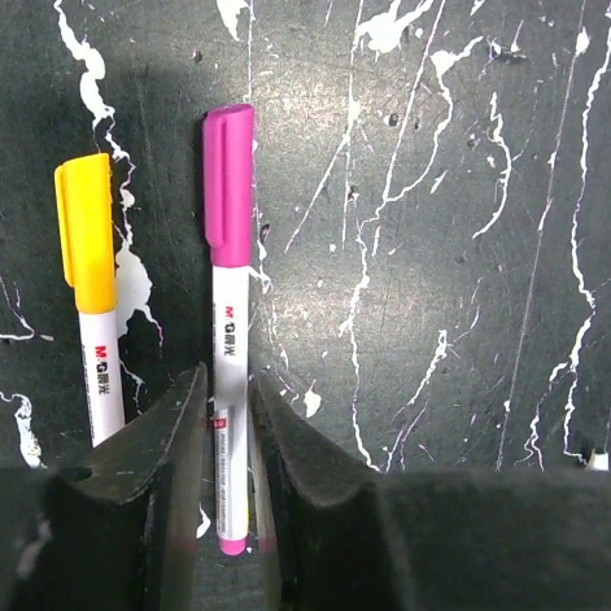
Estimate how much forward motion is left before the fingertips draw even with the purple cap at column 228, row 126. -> 1.1 inches ahead.
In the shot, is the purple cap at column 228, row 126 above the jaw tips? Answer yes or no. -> Yes.
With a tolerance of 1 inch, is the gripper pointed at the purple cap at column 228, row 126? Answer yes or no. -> No
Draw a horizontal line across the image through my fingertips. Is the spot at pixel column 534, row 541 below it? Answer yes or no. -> Yes.
